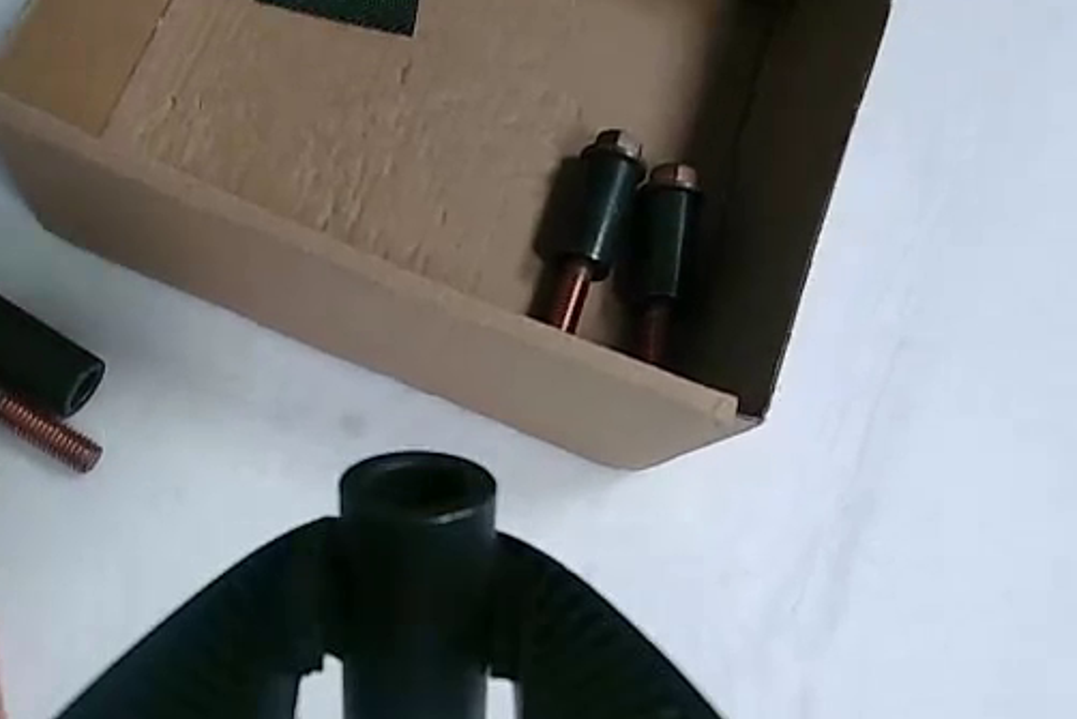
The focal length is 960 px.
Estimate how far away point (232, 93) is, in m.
0.290
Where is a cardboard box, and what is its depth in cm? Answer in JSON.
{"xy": [335, 181], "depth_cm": 28.8}
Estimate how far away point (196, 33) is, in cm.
29.2
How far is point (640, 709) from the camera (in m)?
0.099
